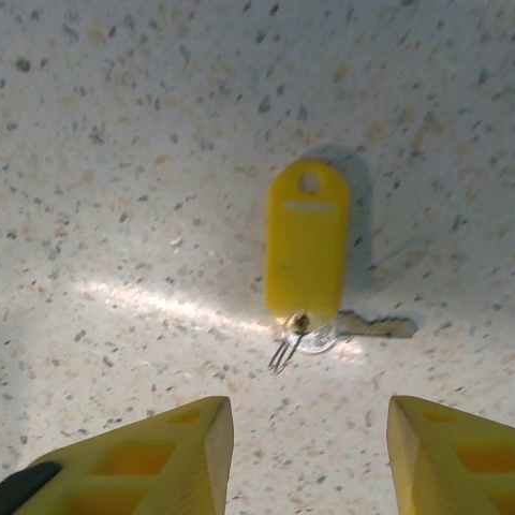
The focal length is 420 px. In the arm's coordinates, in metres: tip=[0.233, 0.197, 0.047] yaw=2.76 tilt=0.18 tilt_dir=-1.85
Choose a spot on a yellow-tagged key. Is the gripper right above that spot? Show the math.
Yellow-tagged key: pixel (305, 256)
Spot straight below the gripper: (311, 341)
Offset right in the picture ≈ -0.002 m
Offset up in the picture ≈ 0.028 m
Picture right, in the arm's axes = (cos(yaw), sin(yaw)) = (cos(2.76), sin(2.76)) = (-0.928, 0.372)
Picture up, in the arm's axes = (-sin(yaw), cos(yaw)) = (-0.372, -0.928)
Move = offset right × picture right + offset up × picture up = -0.002 × (-0.928, 0.372) + 0.028 × (-0.372, -0.928) = (-0.009, -0.027) m
Goal = tip + move = (0.233, 0.197) + (-0.009, -0.027) = (0.224, 0.170) m
Length of the move = √((-0.009)² + (-0.027)²) = 0.028 m
Lined up (within 0.02 m)? 0.028 ≥ 0.02, so no
